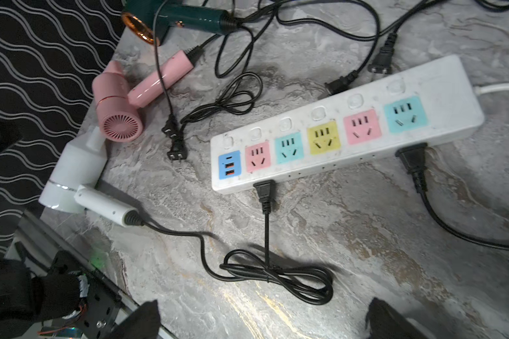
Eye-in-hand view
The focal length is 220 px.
the white power strip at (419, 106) left or right of hand ... right
the black plug at (410, 154) left or right of hand ... right
vertical error from the gripper axis to the white power strip, wrist view (centimetres) ... up 6
TCP vertical move in camera frame for the black plug at (410, 154) ... up
gripper advance to level with the black plug at (410, 154) (centimetres) ... 16
